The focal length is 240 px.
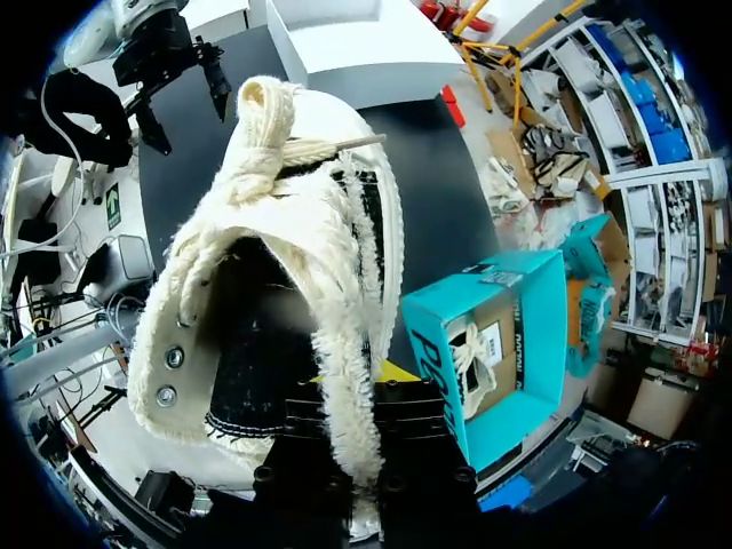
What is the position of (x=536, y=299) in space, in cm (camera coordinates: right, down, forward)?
(35.8, 5.8, 41.8)

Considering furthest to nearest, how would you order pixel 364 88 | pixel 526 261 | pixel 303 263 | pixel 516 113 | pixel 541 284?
pixel 516 113
pixel 541 284
pixel 526 261
pixel 364 88
pixel 303 263

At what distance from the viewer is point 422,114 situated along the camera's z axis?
425 mm

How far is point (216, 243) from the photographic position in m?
0.069

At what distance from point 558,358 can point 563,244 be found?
133.0 cm

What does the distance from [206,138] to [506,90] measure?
2025 mm

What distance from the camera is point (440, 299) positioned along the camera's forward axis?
1.154ft

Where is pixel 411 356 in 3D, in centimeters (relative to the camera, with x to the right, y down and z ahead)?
(8.4, 16.4, 44.5)

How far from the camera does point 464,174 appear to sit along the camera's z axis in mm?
452

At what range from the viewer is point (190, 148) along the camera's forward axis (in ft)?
1.069

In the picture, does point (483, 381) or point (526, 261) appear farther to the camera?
point (483, 381)

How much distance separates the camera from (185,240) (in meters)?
0.066

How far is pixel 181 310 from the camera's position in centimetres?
6.8

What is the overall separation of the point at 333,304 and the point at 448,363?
280 mm

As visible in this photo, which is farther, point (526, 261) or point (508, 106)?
point (508, 106)

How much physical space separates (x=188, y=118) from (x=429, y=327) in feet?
1.982

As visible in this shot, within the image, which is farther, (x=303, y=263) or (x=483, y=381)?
(x=483, y=381)

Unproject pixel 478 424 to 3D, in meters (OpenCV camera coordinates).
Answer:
(0.276, 0.381, 0.466)

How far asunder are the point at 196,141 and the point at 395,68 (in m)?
0.385

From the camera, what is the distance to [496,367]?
0.501 metres

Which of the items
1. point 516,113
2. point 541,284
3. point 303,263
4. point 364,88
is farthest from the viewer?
point 516,113

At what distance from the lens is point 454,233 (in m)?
0.452
